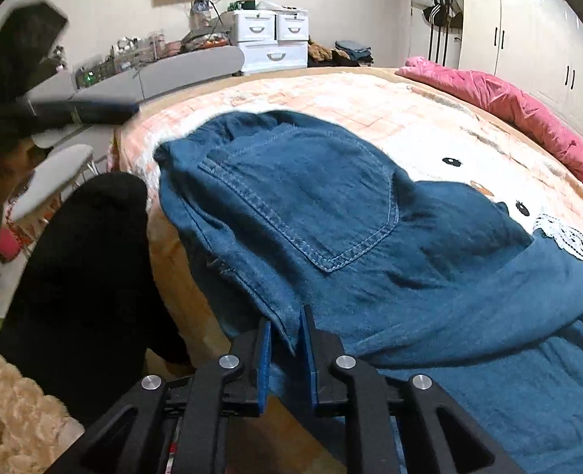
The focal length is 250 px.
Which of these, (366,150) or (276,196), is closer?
(276,196)

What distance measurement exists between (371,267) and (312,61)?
186.2cm

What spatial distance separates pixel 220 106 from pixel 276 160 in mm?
319

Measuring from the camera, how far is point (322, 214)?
0.448 feet

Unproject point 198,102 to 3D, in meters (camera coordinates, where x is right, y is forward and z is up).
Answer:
(-0.173, 0.404, 0.258)

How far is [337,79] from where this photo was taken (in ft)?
1.881

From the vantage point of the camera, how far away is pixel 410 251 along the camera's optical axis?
128 mm

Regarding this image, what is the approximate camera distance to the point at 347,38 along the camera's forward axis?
1.937 metres

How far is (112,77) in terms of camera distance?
762mm

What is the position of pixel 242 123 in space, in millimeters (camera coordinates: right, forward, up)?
(-39, 187, 92)

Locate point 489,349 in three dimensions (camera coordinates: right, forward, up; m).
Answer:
(0.106, 0.092, -0.057)

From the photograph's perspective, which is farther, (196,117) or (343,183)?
(196,117)

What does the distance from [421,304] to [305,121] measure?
0.157 metres

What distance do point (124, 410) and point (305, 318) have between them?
0.244 feet

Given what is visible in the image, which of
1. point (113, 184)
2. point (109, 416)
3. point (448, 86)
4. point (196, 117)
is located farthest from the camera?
point (448, 86)

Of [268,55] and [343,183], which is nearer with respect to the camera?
[343,183]

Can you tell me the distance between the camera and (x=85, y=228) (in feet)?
0.578

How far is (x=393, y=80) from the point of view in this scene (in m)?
0.756

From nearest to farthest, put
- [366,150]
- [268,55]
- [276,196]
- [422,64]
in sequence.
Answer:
[276,196]
[366,150]
[422,64]
[268,55]

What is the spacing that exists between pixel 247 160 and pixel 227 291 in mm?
77

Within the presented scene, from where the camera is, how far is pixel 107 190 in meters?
0.216

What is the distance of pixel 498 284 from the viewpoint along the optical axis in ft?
0.379

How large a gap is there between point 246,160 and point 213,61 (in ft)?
4.404
